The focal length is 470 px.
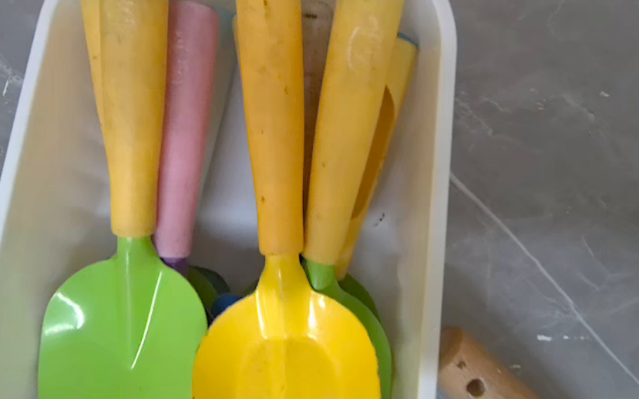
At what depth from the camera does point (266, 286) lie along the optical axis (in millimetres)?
186

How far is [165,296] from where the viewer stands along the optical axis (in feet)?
0.64

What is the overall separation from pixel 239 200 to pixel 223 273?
0.03 m

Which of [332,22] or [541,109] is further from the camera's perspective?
[541,109]

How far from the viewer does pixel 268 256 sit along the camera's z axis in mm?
186

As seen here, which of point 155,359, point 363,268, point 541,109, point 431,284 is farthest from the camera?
point 541,109

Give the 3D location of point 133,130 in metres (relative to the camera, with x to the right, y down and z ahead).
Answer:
(-0.072, -0.025, 0.176)

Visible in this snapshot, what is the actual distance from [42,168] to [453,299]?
0.19m

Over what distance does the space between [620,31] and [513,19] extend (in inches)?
2.07

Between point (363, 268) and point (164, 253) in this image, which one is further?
point (363, 268)

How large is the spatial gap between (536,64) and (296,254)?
157 mm

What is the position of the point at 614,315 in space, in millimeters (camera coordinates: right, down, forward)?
(132, 48, 230)

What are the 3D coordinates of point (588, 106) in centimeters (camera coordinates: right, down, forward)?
(13.2, -4.3, 24.5)

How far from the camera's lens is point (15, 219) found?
0.17 metres

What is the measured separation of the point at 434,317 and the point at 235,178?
0.12m

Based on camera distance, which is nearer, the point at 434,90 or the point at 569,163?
the point at 434,90

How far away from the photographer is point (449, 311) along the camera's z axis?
0.748 feet

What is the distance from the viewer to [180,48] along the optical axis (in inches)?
7.32

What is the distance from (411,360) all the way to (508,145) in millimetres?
121

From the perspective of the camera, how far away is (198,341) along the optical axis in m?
0.19

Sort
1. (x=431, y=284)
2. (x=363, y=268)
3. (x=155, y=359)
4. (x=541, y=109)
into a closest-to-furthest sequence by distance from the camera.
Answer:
(x=431, y=284)
(x=155, y=359)
(x=363, y=268)
(x=541, y=109)

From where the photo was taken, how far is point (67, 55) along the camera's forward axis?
189 millimetres

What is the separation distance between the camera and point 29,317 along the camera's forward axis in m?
0.19
